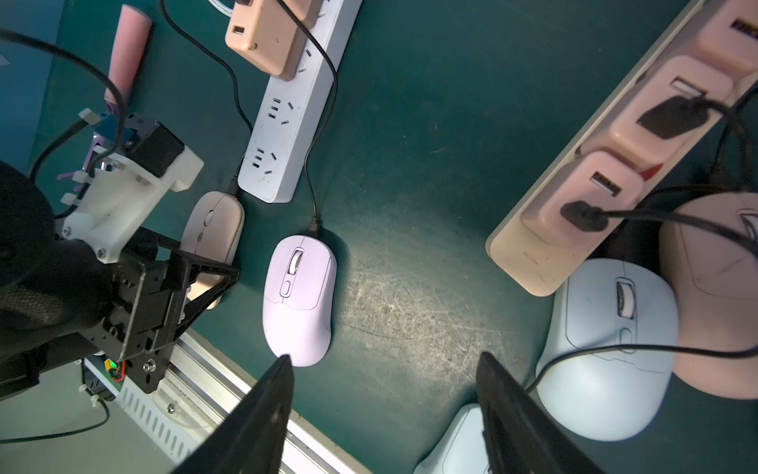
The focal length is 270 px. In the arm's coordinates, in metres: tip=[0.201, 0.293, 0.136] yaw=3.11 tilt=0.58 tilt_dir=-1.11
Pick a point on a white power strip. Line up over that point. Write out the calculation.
White power strip: at (293, 102)
Going straight down, the gripper lands at: (432, 298)
Offset right in the image ≈ -0.111 m
Offset up in the image ≈ 0.150 m
Image right, in the arm's axes = (cos(yaw), sin(yaw)) = (cos(3.11), sin(3.11)) = (-1.000, 0.032)
Image up, in the arm's axes = (-sin(yaw), cos(yaw)) = (-0.032, -1.000)
Move = offset right * image right + offset up * image up = -0.111 * (-1.000, 0.032) + 0.150 * (-0.032, -1.000) = (0.106, -0.154) m
Goal = tip + move = (0.201, 0.293) + (0.106, -0.154) = (0.307, 0.139) m
Distance to move = sqrt(0.106^2 + (-0.154)^2) = 0.187 m
Lined up to begin with (within 0.02 m)? 0.187 >= 0.02, so no
